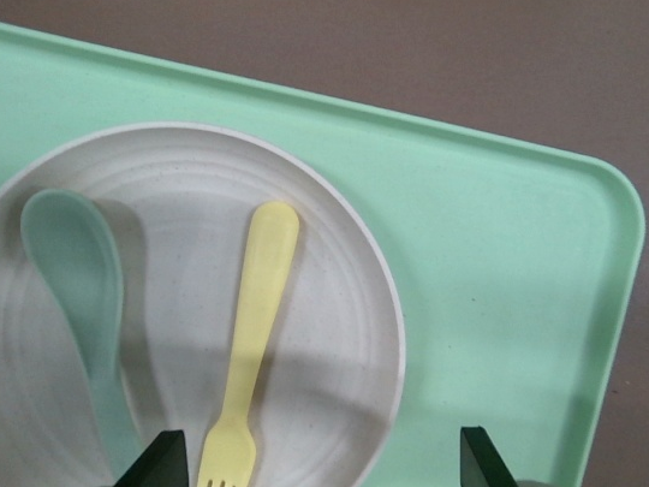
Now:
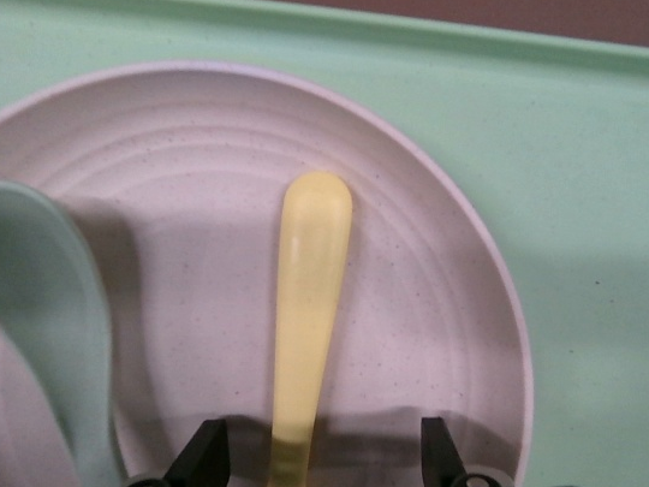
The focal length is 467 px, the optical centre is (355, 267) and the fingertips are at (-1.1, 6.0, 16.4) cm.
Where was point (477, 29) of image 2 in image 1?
[401, 115]
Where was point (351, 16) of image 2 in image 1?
[312, 97]
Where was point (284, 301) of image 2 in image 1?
[245, 289]
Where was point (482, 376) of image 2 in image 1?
[378, 357]
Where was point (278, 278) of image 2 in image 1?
[242, 272]
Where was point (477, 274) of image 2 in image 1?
[378, 286]
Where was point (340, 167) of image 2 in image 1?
[293, 200]
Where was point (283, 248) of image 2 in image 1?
[248, 252]
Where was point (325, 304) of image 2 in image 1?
[273, 295]
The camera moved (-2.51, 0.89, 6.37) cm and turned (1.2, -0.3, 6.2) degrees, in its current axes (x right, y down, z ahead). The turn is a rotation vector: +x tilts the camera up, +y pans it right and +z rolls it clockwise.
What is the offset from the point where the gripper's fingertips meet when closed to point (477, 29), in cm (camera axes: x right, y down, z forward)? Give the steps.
Match in image 1: (401, 115)
Lens distortion: small
Without the rotation = (401, 115) rotated by (-1.2, 0.3, -6.2) degrees = (387, 121)
Shift in y = 121 - 29 = 92 px
Pixels from centre = 121 - 267 = -146 px
Depth = (focal length * move down - pixels from centre * move ahead) / shift = (467 * 0.89 - (-146) * 6.37) / 92 = (415.63 - (-930.02)) / 92 = 1345.65 / 92 = 14.6 cm
Right of the camera = (x - centre x) * depth / focal length = (477 - 355) * 14.6 / 467 = 3.8 cm
Down from the camera = (y - centre y) * depth / focal length = (29 - 267) * 14.6 / 467 = -7.4 cm
From the fingertips = (right, down, depth) - fingertips = (3.8, -7.4, 14.6) - (-1.1, 6.0, 16.4) = (4.9, -13.4, -1.8) cm
Between the fingers? no
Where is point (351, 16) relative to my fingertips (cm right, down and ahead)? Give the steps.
Match in image 1: (312, 97)
Lens distortion: small
Without the rotation = (312, 97) rotated by (-1.2, 0.3, -6.2) degrees = (297, 114)
Shift in y = 114 - 16 = 98 px
Pixels from centre = 114 - 267 = -153 px
Depth = (focal length * move down - pixels from centre * move ahead) / shift = (467 * 0.89 - (-153) * 6.37) / 98 = (415.63 - (-974.61)) / 98 = 1390.24 / 98 = 14.2 cm
Right of the camera = (x - centre x) * depth / focal length = (351 - 355) * 14.2 / 467 = -0.1 cm
Down from the camera = (y - centre y) * depth / focal length = (16 - 267) * 14.2 / 467 = -7.6 cm
From the fingertips = (right, down, depth) - fingertips = (-0.1, -7.6, 14.2) - (-1.1, 6.0, 16.4) = (1.0, -13.6, -2.2) cm
Between the fingers? no
